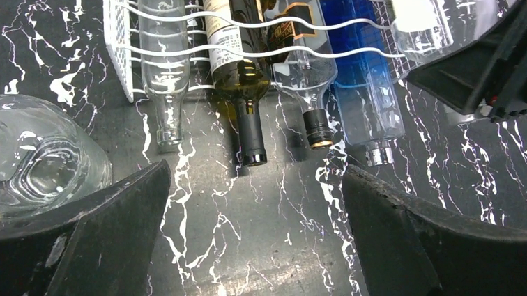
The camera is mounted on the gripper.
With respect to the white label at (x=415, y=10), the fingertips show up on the left side of the frame.
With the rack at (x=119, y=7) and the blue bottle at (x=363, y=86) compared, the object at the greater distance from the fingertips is the blue bottle.
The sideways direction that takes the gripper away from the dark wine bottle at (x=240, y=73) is right.
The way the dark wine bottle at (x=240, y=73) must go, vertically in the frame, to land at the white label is up.
